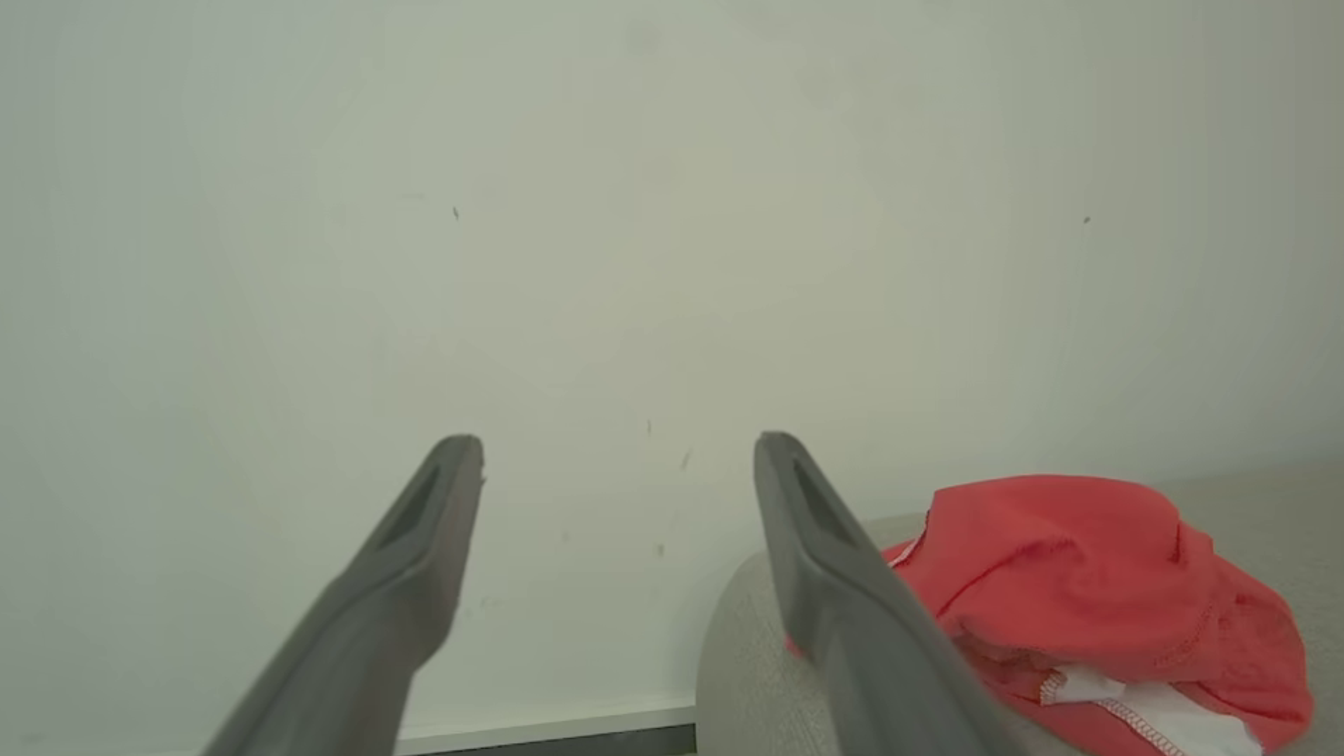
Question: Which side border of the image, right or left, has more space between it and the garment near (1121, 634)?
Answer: left

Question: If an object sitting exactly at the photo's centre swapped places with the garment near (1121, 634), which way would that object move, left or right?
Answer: right

